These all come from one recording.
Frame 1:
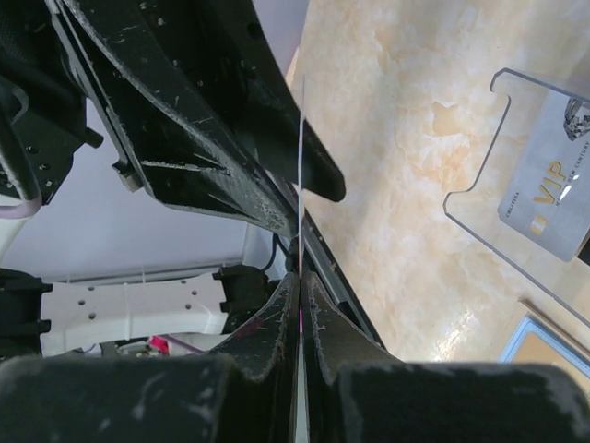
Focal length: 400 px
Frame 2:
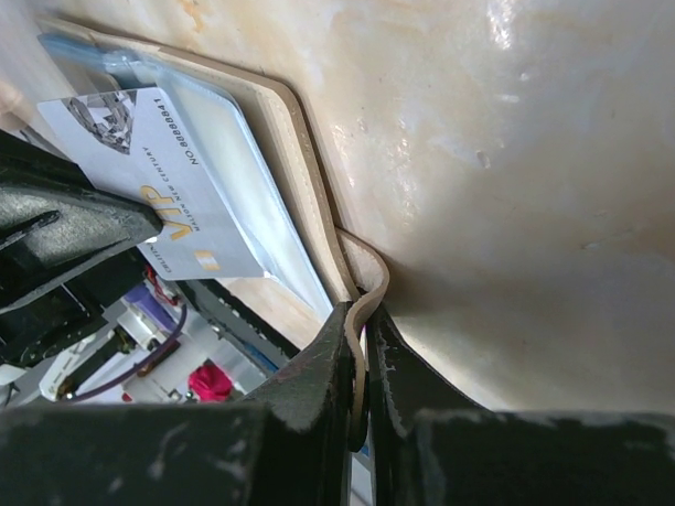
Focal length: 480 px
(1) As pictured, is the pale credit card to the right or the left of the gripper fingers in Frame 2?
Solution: Left.
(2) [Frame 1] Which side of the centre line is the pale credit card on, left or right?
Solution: Right.
